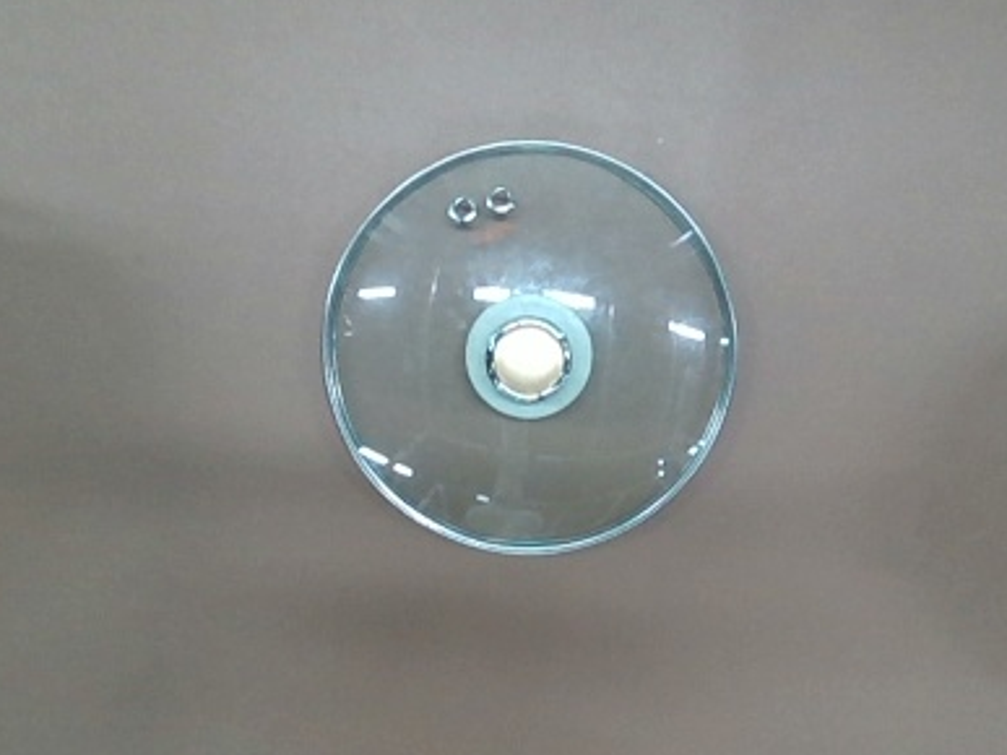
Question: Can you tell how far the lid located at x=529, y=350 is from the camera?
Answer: Around 57.4 cm.

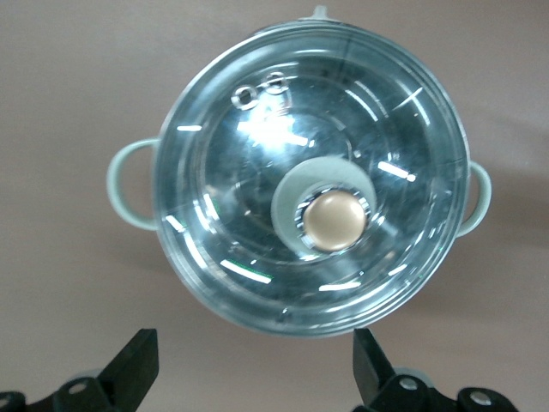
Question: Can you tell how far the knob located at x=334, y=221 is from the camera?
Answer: Around 19.7 cm.

